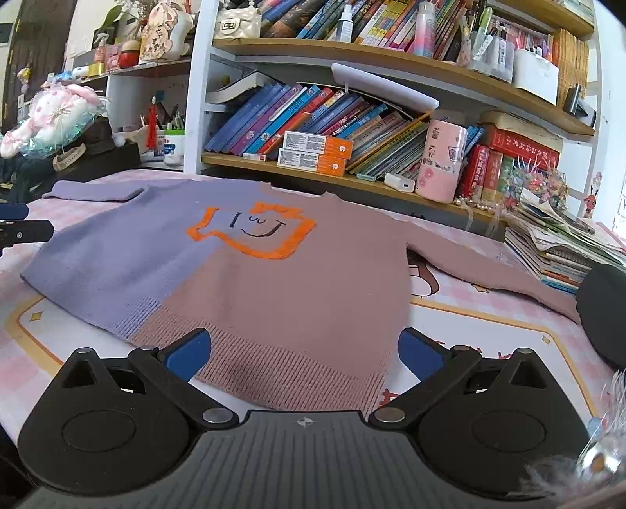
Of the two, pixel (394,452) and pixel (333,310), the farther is pixel (333,310).
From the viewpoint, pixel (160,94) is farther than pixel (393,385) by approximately seventy centimetres.
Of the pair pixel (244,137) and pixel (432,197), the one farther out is pixel (244,137).
